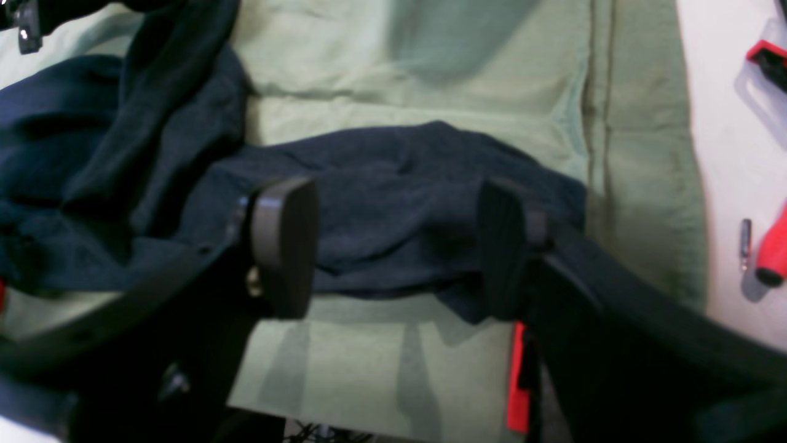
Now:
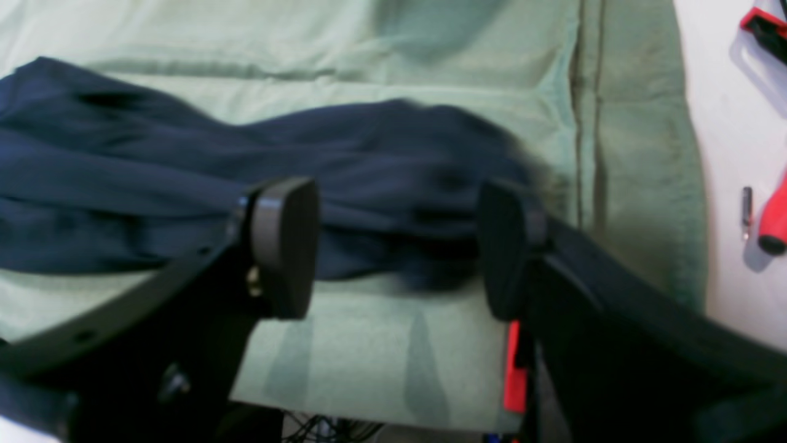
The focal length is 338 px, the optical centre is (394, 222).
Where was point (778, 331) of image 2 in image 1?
hidden
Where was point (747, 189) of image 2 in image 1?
[747, 222]
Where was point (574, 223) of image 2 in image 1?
hidden
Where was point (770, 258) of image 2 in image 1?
[766, 289]
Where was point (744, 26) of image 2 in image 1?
[750, 58]
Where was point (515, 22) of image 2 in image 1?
[527, 50]
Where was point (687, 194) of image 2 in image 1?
[689, 225]
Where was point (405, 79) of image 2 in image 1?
[419, 103]
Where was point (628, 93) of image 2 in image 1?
[635, 123]
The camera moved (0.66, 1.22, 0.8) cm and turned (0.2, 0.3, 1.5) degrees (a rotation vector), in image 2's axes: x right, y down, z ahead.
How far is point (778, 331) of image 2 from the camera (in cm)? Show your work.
In image 1: hidden, so can't triangulate
Depth: about 16.2 cm
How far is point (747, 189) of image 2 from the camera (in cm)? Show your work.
In image 1: (747, 222)
Lens distortion: small
With the camera's turn undone = (747, 222) rotated by (-0.2, -0.3, -1.5) degrees = (743, 214)
Disparity in y = 214 - 189 = 25 px
Pixels from centre = 214 - 222 = -8 px
Depth = (focal length * move down - pixels from centre * move ahead) / disparity = (338 * 1.22 - (-8) * 0.8) / 25 = (412.36 - (-6.4)) / 25 = 418.76 / 25 = 16.8 cm
